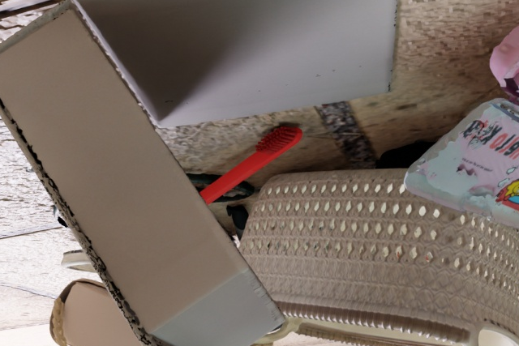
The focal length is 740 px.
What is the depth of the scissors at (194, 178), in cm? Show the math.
Edges: (53, 213), (249, 182)
Physical size across the view ≈ 16.8 cm
Size in the image = √((249 − 53)² + (213 − 182)²) = 198 px
Distance from the camera = focal length × physical size ÷ size in the image = 740 × 16.8 ÷ 198 = 62.8 cm
